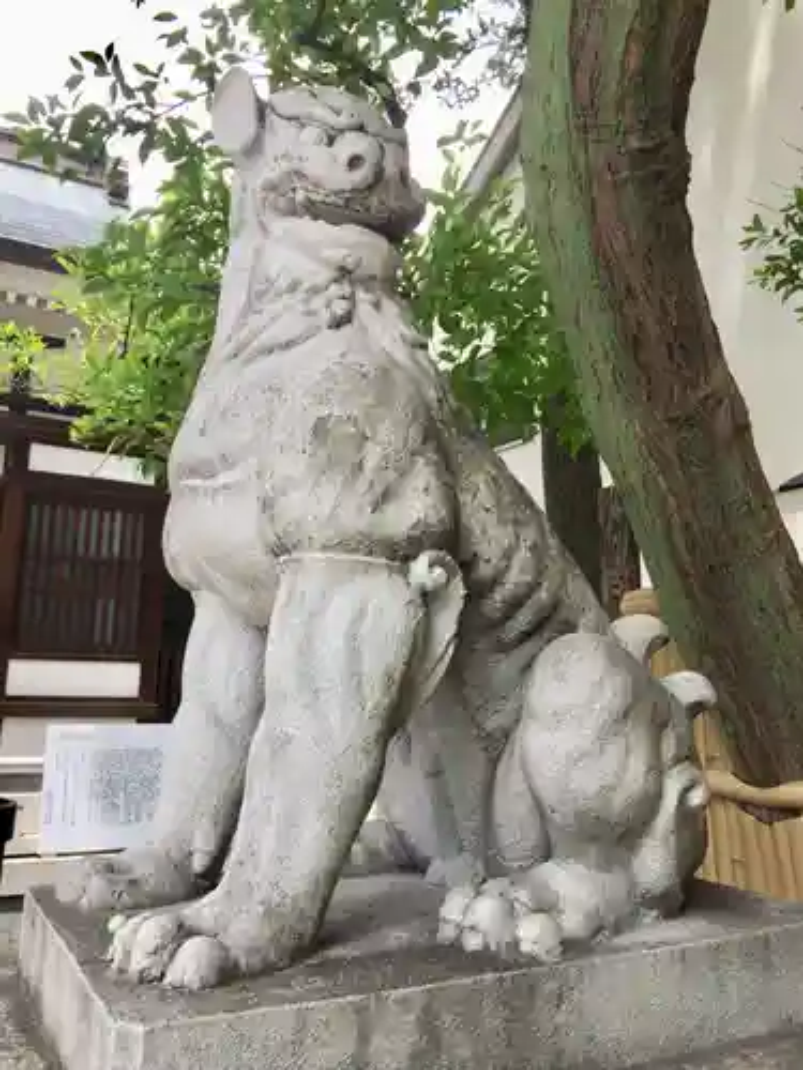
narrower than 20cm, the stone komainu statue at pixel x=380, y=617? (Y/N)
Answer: N
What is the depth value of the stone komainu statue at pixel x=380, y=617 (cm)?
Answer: Depth: 181.0cm.
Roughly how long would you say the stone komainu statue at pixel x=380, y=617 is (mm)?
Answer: I'd say 1020mm.
